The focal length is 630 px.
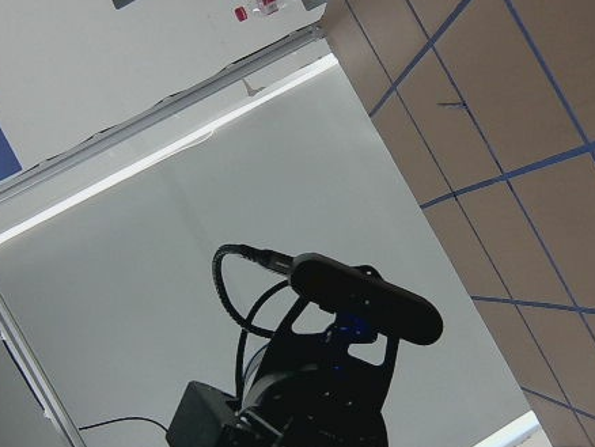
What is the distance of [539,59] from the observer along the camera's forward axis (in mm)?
747

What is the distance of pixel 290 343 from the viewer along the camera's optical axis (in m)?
0.386

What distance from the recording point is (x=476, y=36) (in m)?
0.853

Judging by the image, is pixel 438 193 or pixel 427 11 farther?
pixel 438 193

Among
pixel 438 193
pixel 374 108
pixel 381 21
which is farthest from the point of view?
pixel 374 108

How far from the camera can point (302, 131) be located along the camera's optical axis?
256.1cm

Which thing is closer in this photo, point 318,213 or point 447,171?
point 447,171

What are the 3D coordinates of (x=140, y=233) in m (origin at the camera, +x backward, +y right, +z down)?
(-2.485, -0.614, 0.038)

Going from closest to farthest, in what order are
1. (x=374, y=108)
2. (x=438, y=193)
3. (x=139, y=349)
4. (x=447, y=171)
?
(x=447, y=171) < (x=438, y=193) < (x=374, y=108) < (x=139, y=349)

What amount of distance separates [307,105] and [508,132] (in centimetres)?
172.2

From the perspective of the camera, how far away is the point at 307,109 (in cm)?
256.6

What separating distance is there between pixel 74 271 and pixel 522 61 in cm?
206.5

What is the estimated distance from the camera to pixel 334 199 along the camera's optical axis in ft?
8.385

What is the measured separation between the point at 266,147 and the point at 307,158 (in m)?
0.169

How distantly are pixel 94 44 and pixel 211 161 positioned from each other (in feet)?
2.165

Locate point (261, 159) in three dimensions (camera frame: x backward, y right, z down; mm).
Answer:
(-2541, -144, -256)

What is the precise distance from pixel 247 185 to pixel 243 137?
19.1 cm

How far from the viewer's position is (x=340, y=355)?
0.331 metres

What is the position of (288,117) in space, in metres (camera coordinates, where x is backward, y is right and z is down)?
(-2.559, -0.035, -0.427)

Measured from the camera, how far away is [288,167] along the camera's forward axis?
254.8cm

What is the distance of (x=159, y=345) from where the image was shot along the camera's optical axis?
2.463m

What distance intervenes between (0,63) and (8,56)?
0.041m
